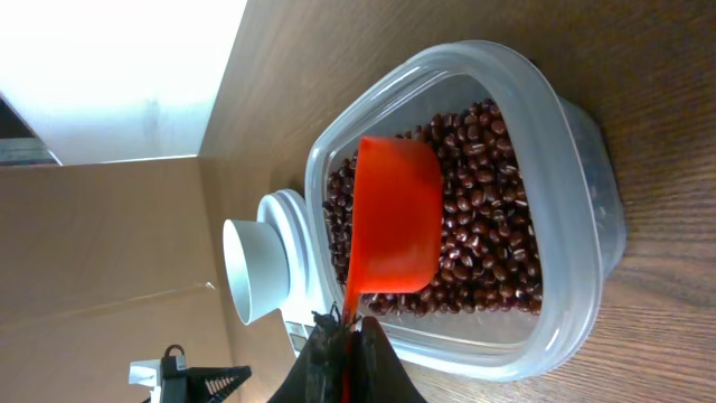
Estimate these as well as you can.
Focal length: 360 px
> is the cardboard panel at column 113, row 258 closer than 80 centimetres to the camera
no
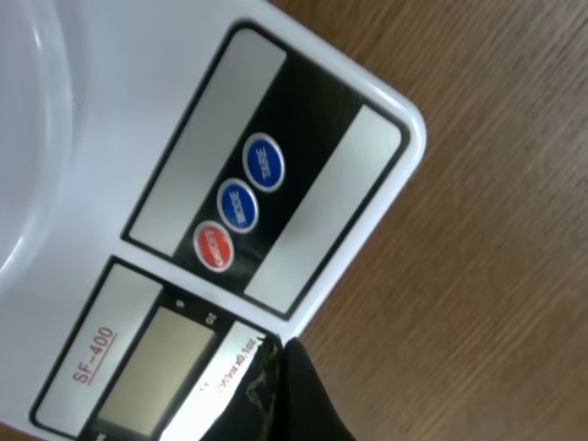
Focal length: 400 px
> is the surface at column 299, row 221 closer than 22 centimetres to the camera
yes
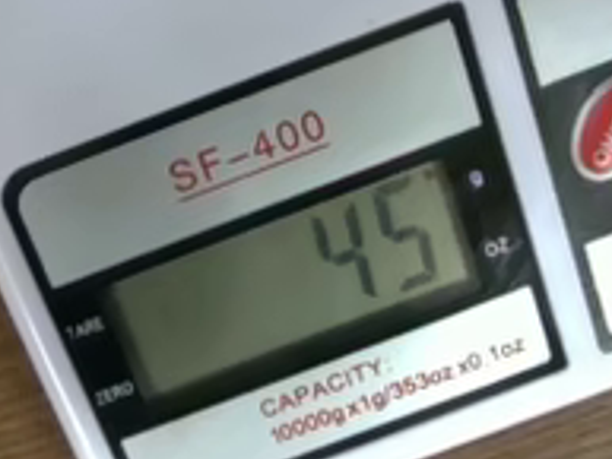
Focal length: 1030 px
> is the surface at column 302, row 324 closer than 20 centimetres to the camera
yes
